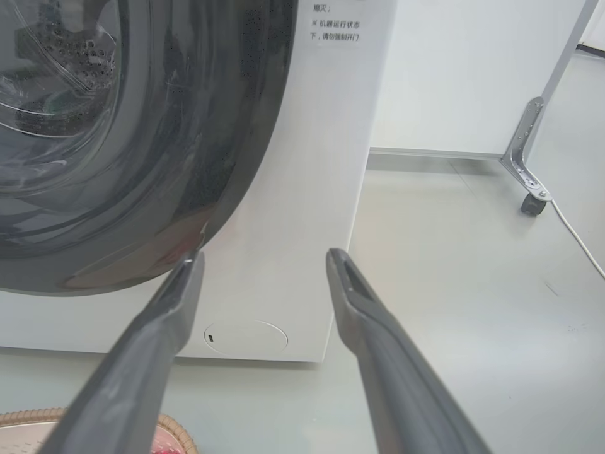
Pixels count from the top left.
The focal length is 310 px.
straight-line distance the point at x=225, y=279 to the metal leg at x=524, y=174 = 35.6 inches.
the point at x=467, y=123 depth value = 34.6 inches.
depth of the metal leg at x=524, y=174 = 35.3 inches.
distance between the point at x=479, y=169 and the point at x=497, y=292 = 21.9 inches.
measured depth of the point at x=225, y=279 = 13.8 inches.
